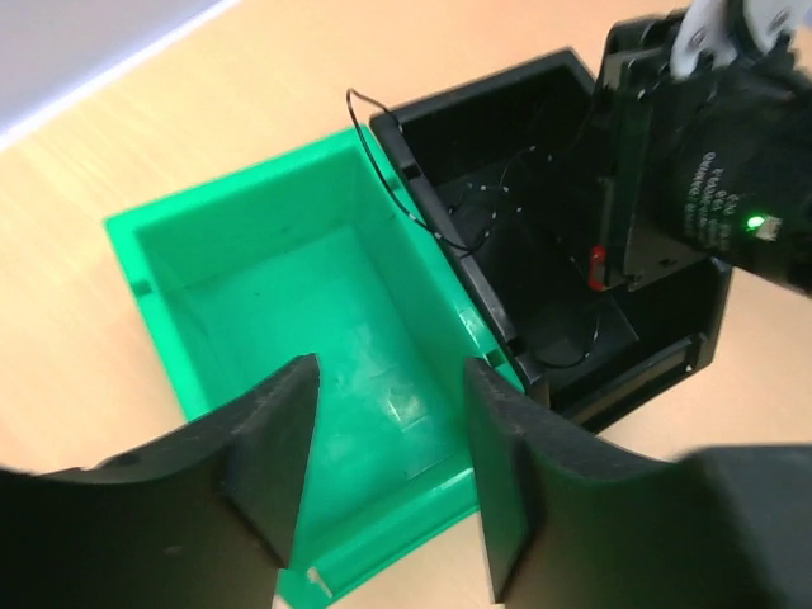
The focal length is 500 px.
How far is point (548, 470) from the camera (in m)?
0.064
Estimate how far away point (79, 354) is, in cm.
25.7
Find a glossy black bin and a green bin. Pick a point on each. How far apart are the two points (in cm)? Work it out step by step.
Glossy black bin: at (461, 149), depth ≈ 27.7 cm
Green bin: at (286, 259), depth ≈ 28.2 cm
Offset in the image plane ≈ 11.7 cm
Depth offset = 28.2 − 27.7 = 0.5 cm
Straight-line distance = √(offset in the image plane² + depth offset²) = √(11.7² + 0.5²) = 11.7 cm
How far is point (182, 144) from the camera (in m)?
0.299
